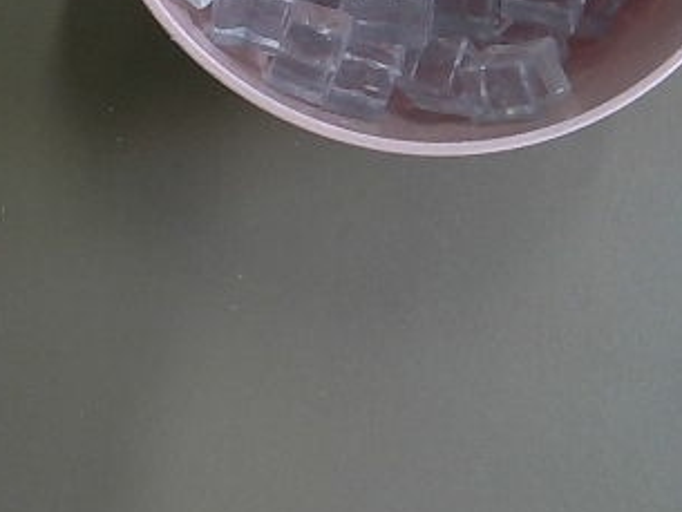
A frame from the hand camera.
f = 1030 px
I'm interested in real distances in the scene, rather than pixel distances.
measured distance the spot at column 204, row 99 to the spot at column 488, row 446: 16.2 cm
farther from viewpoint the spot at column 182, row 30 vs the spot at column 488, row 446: the spot at column 488, row 446
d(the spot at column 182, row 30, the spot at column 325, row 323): 13.8 cm
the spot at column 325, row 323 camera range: 37.8 cm
